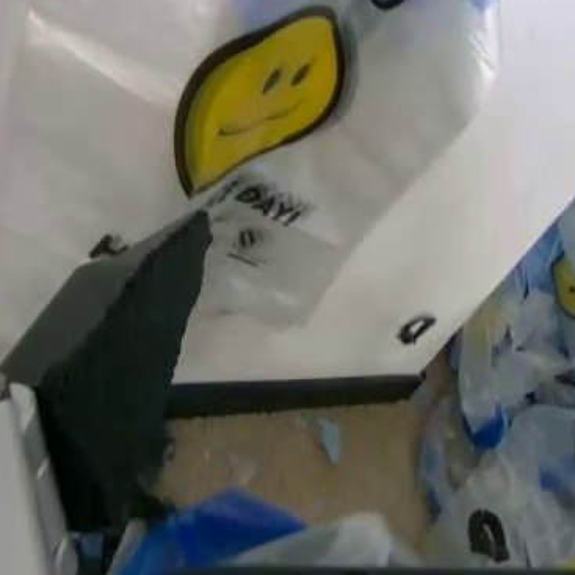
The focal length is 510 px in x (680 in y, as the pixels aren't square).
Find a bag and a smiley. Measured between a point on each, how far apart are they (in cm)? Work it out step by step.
Bag: at (260, 39), depth ≈ 26.7 cm
Smiley: at (267, 86), depth ≈ 30.2 cm
Gap in the image plane ≈ 1.2 cm
Depth gap = 30.2 − 26.7 = 3.5 cm
Total distance = √(gap in the image plane² + depth gap²) = √(1.2² + 3.5²) = 3.7 cm
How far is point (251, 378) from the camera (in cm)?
62.8
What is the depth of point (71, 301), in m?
0.089
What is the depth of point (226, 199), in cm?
39.6
